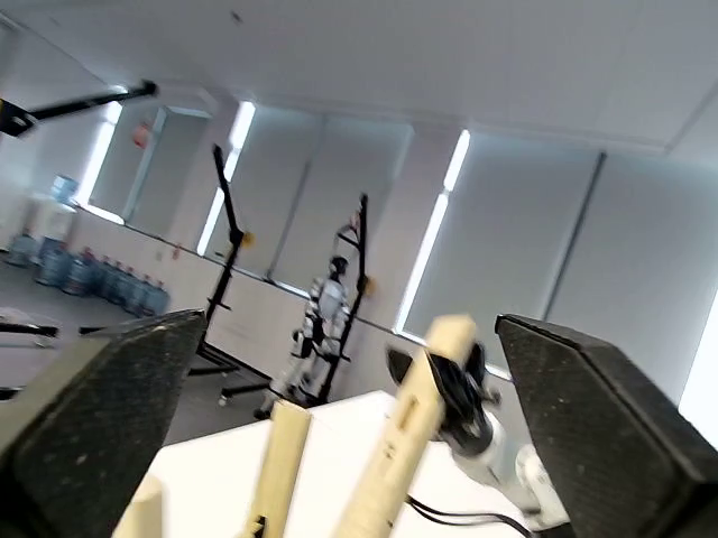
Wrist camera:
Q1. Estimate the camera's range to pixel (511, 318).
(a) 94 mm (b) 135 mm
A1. a

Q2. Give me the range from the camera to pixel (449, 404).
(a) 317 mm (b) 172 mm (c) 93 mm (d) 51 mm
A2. a

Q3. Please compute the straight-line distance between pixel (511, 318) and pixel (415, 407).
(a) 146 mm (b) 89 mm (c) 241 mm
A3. c

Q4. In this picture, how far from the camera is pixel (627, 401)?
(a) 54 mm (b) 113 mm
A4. a

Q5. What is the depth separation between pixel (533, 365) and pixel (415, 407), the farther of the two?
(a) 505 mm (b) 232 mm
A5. b

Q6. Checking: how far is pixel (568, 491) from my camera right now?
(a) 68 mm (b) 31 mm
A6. a

